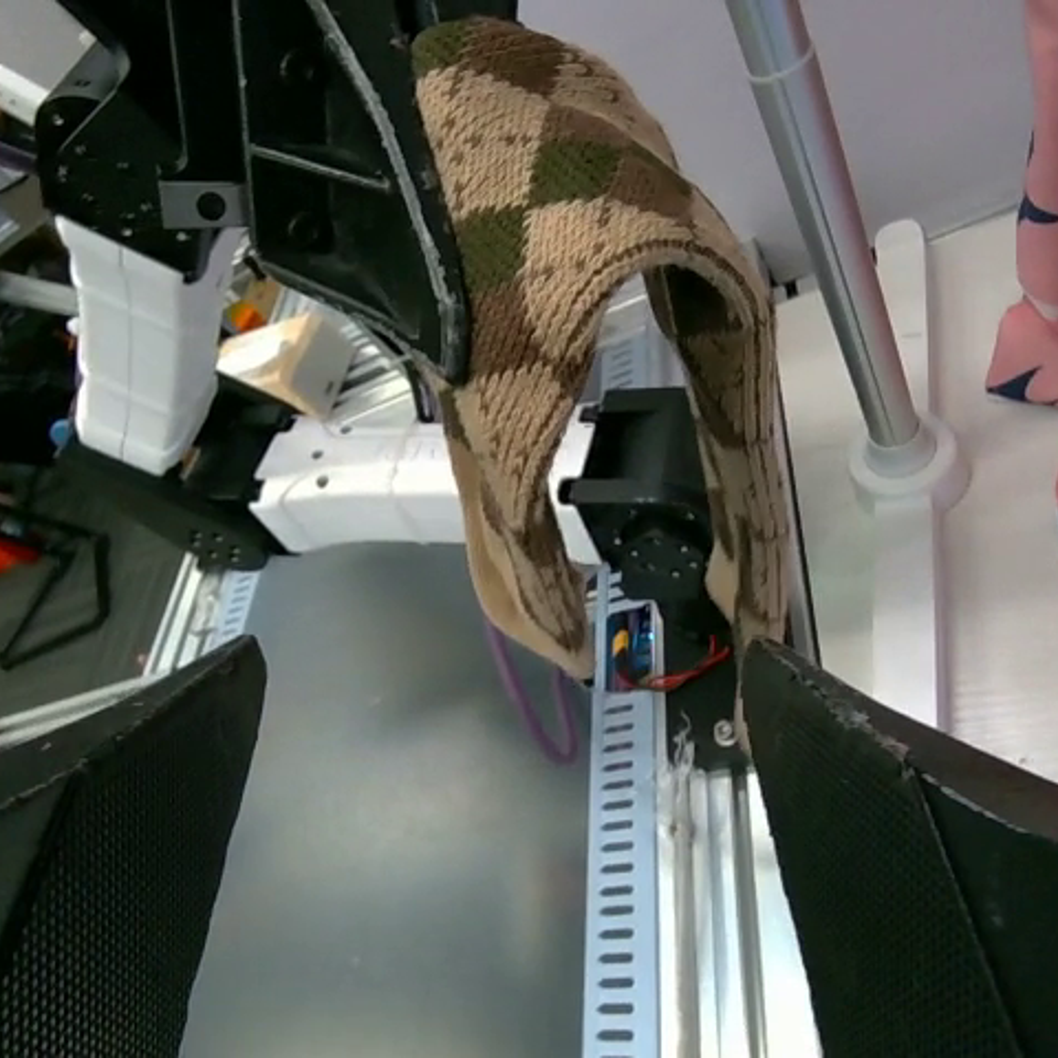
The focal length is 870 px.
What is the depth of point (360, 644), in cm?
64.7
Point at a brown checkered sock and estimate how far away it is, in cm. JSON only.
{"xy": [569, 197], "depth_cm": 12.2}
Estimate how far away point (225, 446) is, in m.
0.477
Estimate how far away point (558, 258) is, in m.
0.119
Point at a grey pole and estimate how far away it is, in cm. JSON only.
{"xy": [783, 71], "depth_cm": 29.1}
